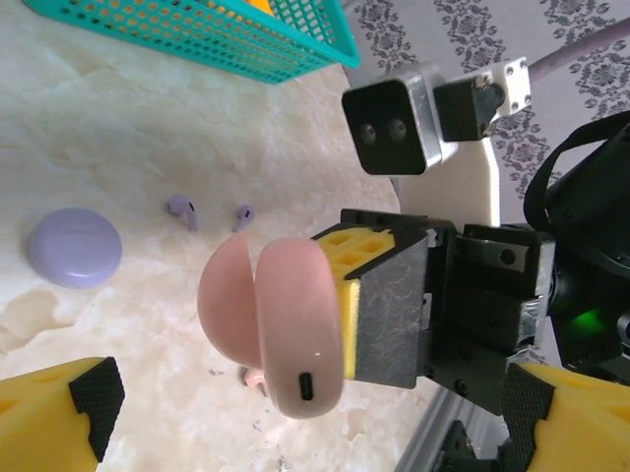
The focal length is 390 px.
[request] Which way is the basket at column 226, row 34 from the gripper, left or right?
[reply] left
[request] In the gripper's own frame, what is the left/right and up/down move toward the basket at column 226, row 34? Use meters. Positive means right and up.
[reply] (-0.075, 0.085)
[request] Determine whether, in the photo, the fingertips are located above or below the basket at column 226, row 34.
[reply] below
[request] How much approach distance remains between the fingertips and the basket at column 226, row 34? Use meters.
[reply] 0.316
